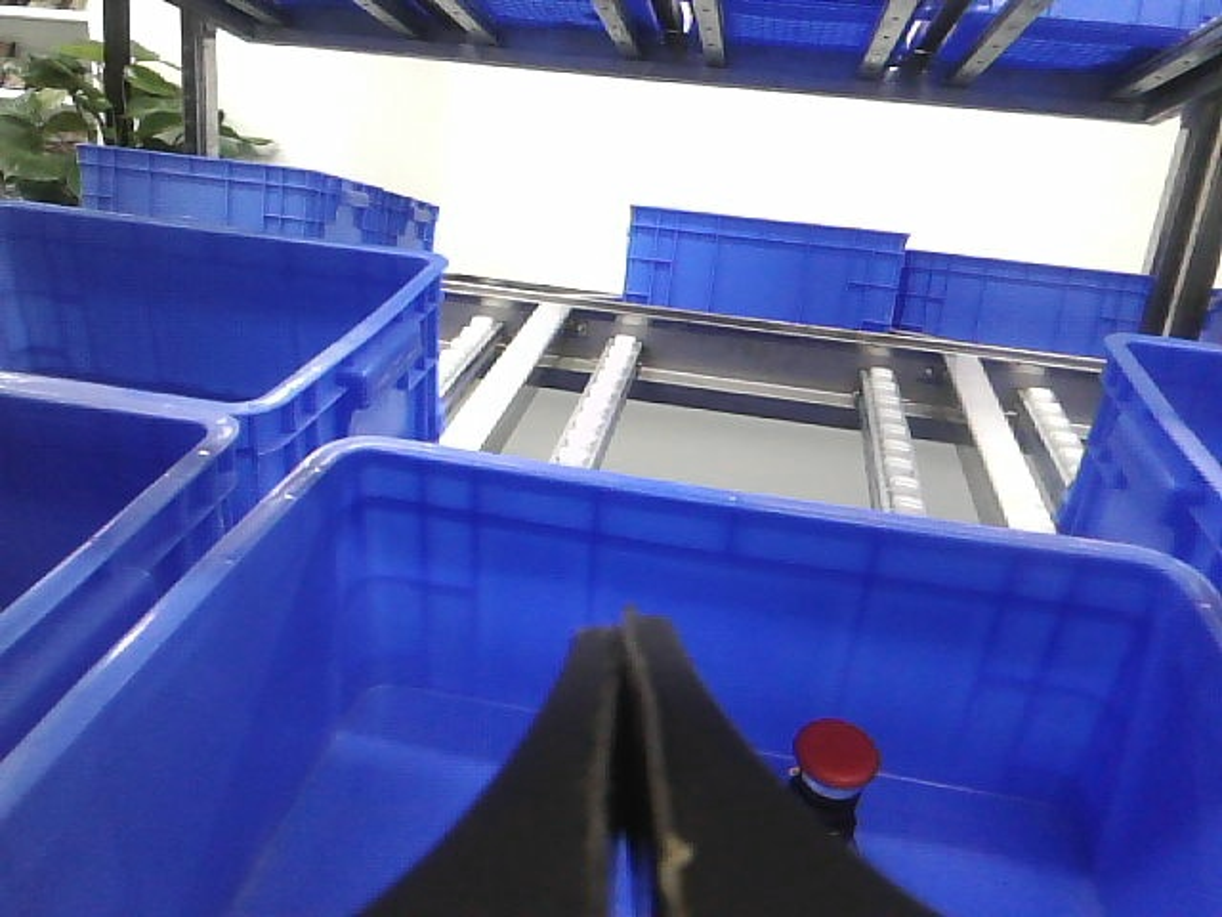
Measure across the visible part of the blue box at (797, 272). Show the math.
Actual size ≈ 41.7 cm
Endpoints: (630, 255), (897, 283)
Size in pixels = √((897 − 630)² + (283 − 255)²) = 268 px
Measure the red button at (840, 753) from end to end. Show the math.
Actual size ≈ 3.9 cm
Endpoints: (795, 753), (879, 753)
Size in pixels = 879 − 795 = 84 px
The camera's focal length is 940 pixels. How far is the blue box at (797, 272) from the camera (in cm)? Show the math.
Depth = focal length × actual size ÷ size in pixels = 940 × 41.7 ÷ 268 = 146.3 cm
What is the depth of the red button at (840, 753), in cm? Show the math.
Depth = focal length × actual size ÷ size in pixels = 940 × 3.9 ÷ 84 = 43.6 cm
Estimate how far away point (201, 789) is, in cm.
38.8
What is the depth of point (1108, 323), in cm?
174.3
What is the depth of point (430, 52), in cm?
210.0
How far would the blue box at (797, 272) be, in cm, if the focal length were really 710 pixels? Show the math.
Depth = focal length × actual size ÷ size in pixels = 710 × 41.7 ÷ 268 = 110.5 cm
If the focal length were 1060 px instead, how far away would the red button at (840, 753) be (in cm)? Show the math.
Depth = focal length × actual size ÷ size in pixels = 1060 × 3.9 ÷ 84 = 49.2 cm
